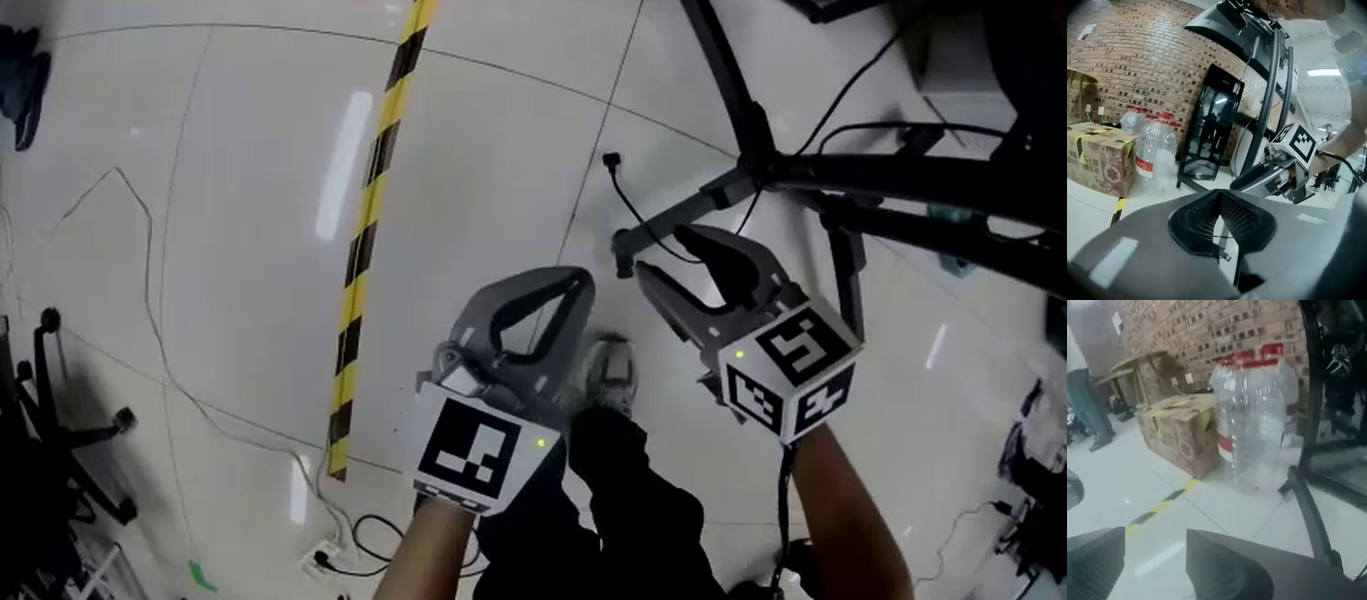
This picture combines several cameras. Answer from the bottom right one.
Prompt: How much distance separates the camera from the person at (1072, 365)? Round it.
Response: 75 centimeters

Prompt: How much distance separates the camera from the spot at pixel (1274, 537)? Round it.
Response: 44 centimeters

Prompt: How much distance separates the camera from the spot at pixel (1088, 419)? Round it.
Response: 100 centimeters

